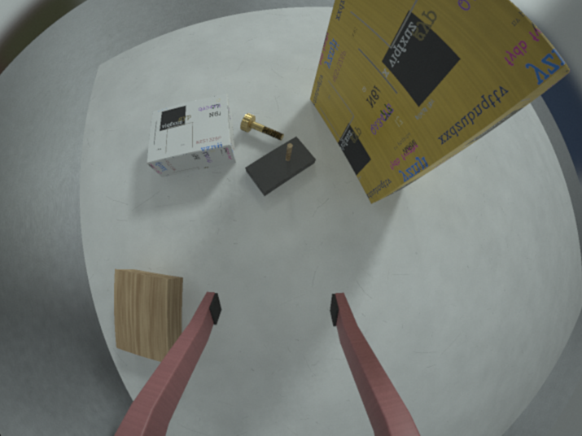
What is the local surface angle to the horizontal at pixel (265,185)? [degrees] 1
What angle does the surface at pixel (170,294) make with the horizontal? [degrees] 88
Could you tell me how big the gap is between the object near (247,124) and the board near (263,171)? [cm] 0.5
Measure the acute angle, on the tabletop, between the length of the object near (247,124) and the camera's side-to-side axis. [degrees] 26
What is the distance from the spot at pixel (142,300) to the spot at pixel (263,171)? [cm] 15.8
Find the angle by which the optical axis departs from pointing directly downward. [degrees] 13
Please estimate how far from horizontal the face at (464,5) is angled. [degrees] 90
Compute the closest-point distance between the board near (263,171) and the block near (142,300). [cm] 10.9
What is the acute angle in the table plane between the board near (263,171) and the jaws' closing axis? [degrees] 36
